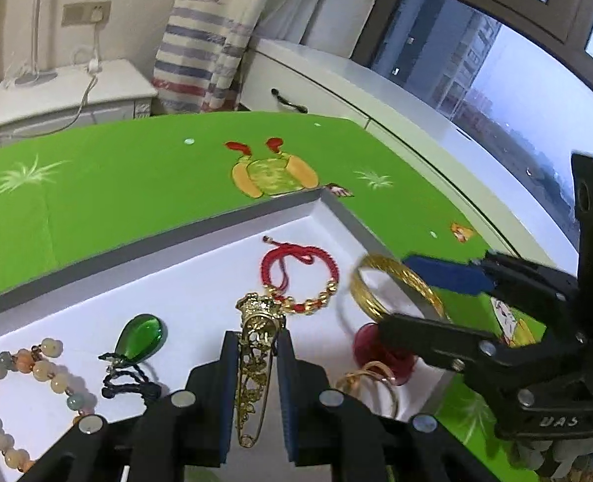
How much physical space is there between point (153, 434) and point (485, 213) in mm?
483

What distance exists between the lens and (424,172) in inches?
18.41

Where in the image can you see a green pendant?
[141,336]

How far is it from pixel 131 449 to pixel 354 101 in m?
0.587

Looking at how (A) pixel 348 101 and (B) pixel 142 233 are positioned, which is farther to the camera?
(A) pixel 348 101

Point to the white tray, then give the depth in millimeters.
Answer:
[11,297], 98 millimeters

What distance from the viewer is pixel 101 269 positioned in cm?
13.7

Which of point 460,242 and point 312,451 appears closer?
point 312,451

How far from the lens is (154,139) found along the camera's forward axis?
10.77 inches

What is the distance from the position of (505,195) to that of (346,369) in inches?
16.88

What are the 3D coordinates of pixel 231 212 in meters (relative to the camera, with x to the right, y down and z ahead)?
(-0.041, -0.019, 0.189)

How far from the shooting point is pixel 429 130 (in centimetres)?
46.9

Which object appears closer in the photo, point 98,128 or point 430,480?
point 430,480

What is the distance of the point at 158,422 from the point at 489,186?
0.485 metres

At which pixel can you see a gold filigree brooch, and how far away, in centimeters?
[256,336], 12.1 centimeters

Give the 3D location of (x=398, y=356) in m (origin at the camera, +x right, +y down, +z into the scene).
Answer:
(0.065, 0.069, 0.172)

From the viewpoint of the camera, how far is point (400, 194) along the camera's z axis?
0.379 metres

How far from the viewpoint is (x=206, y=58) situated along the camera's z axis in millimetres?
759

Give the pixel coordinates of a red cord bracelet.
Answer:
[299,277]

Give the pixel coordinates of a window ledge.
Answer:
(358, 88)

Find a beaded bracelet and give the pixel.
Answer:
[11, 401]

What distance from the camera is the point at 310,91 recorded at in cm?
59.6

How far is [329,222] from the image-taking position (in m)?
0.252
